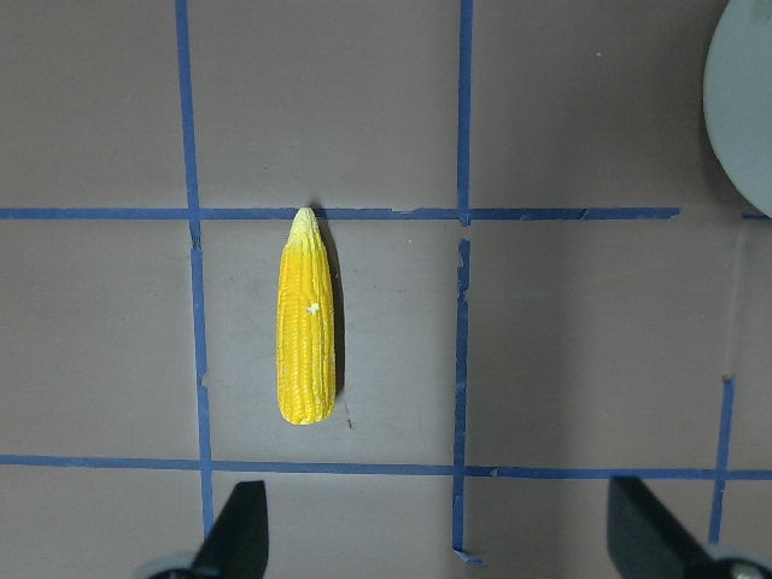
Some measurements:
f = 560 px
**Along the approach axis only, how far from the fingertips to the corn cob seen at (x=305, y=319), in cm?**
roughly 31.3 cm

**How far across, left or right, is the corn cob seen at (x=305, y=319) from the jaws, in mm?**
left by 83 mm

